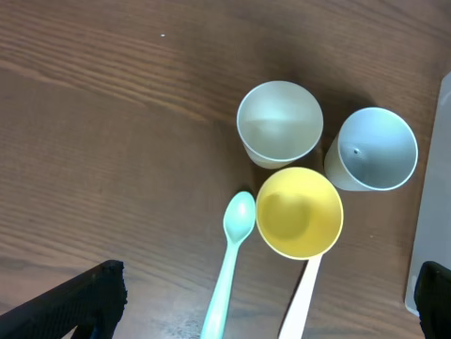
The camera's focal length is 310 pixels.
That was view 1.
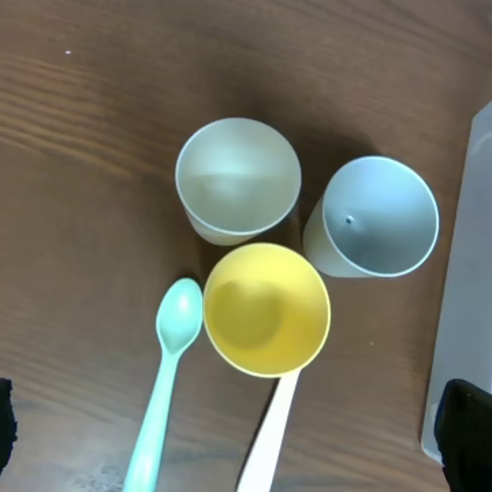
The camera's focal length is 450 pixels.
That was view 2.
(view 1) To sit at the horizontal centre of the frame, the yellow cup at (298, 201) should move left.
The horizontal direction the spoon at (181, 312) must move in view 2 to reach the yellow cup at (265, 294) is right.
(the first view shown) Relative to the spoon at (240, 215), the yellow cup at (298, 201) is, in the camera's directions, 6.3 cm to the right, 1.3 cm up and 0.8 cm forward.
